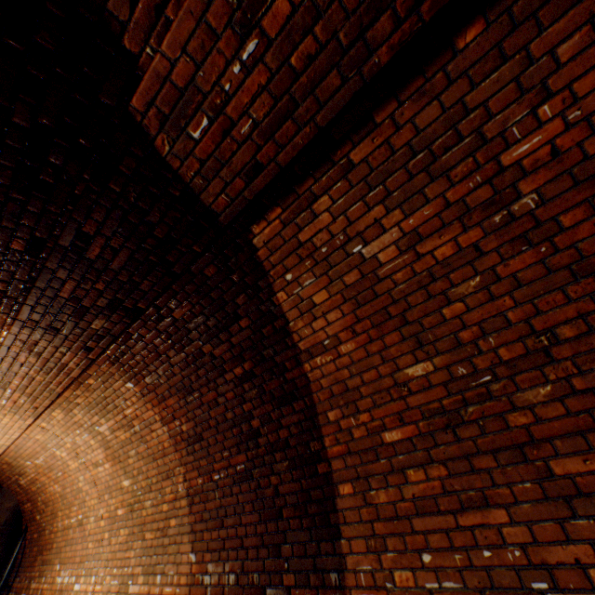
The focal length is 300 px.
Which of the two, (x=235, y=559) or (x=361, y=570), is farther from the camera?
(x=235, y=559)

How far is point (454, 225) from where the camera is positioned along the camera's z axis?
188 cm

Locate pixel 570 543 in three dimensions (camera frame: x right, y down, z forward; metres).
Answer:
(1.42, 1.28, 1.55)

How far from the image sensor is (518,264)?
1.79 metres

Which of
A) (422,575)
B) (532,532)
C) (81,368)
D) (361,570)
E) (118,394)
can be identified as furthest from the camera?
(118,394)

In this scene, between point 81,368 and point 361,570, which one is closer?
point 361,570

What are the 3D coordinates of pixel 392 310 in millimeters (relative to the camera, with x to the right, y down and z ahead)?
(705, 93, 2201)

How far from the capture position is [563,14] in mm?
1358

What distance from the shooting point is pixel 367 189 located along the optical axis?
1.95 m

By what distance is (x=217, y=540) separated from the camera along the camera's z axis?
326 cm

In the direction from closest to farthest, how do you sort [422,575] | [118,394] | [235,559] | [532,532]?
[532,532]
[422,575]
[235,559]
[118,394]

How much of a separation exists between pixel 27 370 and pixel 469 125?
4.95 meters

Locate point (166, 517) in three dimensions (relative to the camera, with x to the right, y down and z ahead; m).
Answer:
(-1.75, 2.94, 3.98)

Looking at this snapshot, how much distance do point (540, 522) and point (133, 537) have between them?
5226 mm

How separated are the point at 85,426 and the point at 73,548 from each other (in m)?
3.03

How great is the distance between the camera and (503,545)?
172 centimetres

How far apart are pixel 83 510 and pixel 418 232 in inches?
300

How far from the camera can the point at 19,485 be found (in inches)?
289

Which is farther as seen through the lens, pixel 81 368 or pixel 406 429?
pixel 81 368

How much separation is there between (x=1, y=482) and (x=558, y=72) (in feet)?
40.6

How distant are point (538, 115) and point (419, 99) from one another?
24.0 inches

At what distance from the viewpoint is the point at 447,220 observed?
6.18 ft

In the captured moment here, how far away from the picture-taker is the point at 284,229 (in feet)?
7.28
